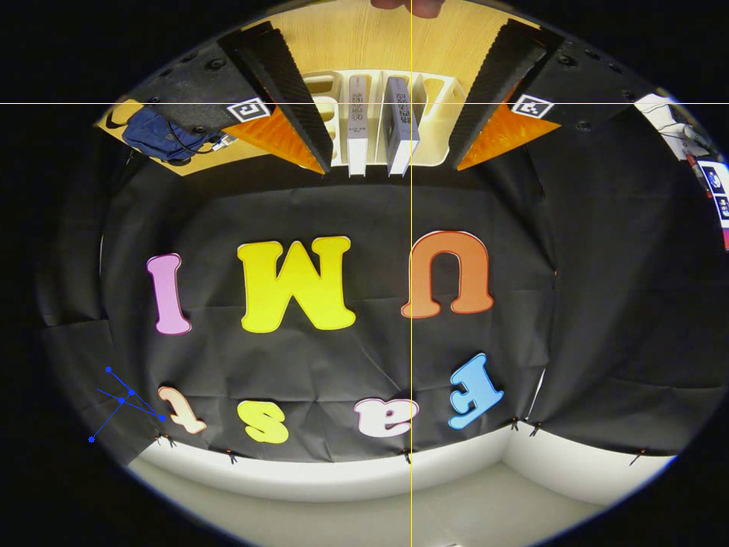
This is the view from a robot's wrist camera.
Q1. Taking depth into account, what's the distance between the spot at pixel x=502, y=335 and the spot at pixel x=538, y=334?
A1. 5.7 in

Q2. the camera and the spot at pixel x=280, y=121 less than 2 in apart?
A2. nope

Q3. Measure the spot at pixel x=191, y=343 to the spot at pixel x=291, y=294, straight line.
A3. 15.4 in

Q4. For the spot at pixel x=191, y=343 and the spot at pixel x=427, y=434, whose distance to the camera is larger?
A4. the spot at pixel x=427, y=434

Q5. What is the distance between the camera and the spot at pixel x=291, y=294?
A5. 24.4 in

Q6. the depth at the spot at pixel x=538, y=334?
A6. 25.2 in

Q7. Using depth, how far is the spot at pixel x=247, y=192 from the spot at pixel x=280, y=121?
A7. 25.5 in

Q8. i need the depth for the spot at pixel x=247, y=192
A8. 24.2 in

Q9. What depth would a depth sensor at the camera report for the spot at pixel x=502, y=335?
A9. 26.6 in

